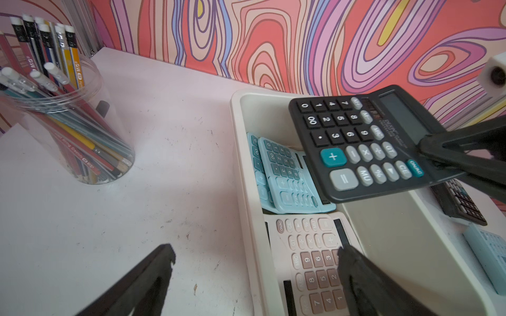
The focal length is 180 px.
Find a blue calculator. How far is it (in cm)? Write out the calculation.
Pixel: (296, 196)
Edge pixels: (264, 138), (310, 213)
Apparent size = sqrt((310 - 264)**2 + (213 - 138)**2) = 88 px
Physical size ~ 13.3 cm
Distance from the camera = focal length * physical size / apparent size = 180 * 13.3 / 88 = 27.2 cm
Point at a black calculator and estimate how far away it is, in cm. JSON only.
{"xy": [361, 133], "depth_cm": 18.7}
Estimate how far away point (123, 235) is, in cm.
24.0
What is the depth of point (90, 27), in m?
0.430
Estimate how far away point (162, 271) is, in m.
0.088
